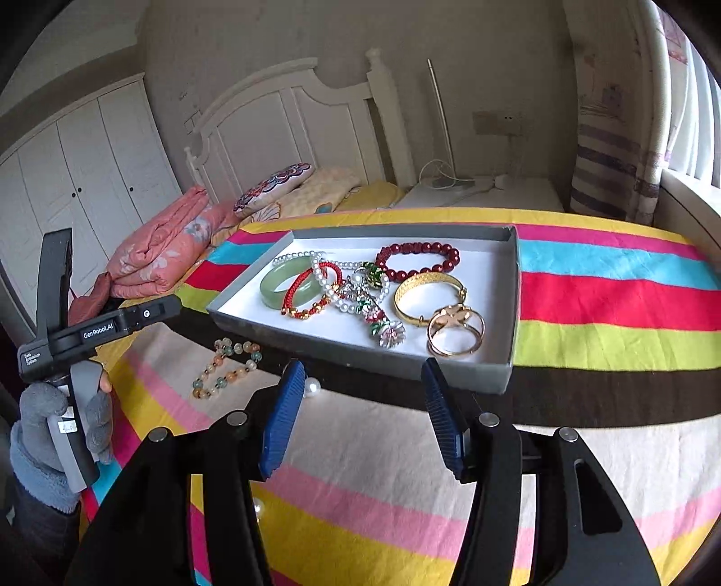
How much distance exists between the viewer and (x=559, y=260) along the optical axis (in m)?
0.23

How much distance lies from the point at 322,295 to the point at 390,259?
8.6 cm

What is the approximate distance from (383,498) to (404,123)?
1107 mm

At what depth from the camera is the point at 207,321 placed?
1.028 feet

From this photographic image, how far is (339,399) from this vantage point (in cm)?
18.5

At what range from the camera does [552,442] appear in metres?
0.06

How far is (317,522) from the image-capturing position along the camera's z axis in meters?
0.12

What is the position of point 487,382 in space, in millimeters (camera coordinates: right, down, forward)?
(73, 49, 147)

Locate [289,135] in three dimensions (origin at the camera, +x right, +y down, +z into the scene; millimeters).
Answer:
(-340, -758, 1105)

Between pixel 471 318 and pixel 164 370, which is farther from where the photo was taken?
pixel 164 370

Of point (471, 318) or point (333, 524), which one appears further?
point (471, 318)

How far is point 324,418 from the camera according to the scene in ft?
0.57

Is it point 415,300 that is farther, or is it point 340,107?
point 340,107

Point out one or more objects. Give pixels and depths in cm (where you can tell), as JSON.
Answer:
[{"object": "dark red bead bracelet", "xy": [419, 261]}, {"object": "loose pearl", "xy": [311, 386]}, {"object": "white nightstand", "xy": [486, 194], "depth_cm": 74.5}, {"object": "green jade bangle", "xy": [290, 281]}, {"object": "grey tray", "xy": [500, 374], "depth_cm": 13.7}, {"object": "flower pendant", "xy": [390, 333], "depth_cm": 20.2}]

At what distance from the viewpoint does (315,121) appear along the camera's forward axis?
100.8 cm

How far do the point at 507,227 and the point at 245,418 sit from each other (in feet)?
0.87

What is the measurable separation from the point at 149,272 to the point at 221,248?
26.74 inches

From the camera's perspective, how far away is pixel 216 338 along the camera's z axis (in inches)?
11.02
